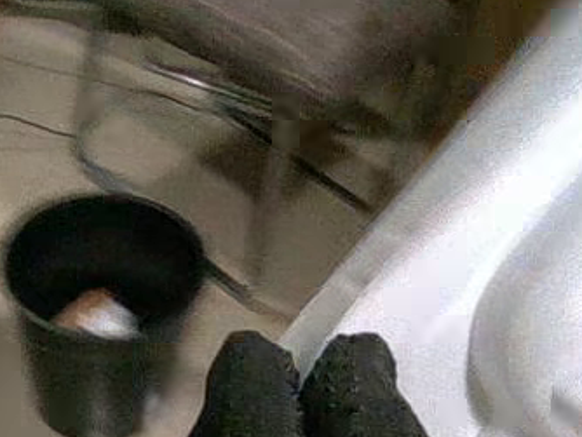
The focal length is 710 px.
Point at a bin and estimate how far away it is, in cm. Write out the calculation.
Pixel: (103, 307)
Edges: (45, 422), (130, 197)
Apparent span = √((130 − 45)² + (422 − 197)²) = 241 px
True span ≈ 31.8 cm
Depth = focal length × true span / apparent span = 710 × 31.8 / 241 = 93.7 cm
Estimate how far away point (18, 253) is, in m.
0.870
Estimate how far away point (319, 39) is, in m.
0.912
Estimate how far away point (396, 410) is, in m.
0.074
